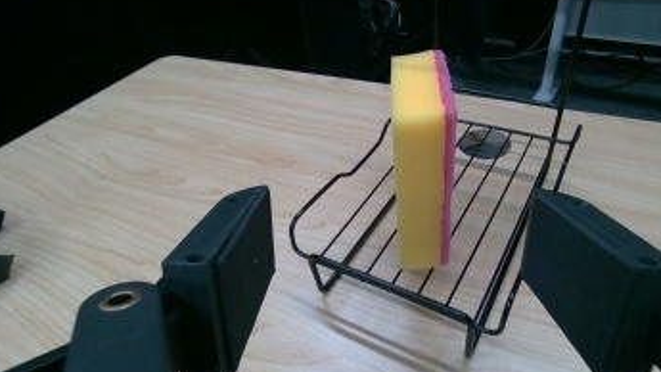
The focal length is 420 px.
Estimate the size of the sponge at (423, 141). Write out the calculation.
Physical span ≈ 12.6 cm
Edges: (423, 52), (423, 267)
Span in pixels = 267 − 52 = 215 px
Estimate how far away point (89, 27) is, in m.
1.03
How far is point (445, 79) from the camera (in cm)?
20.9
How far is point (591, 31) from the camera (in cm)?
147.6
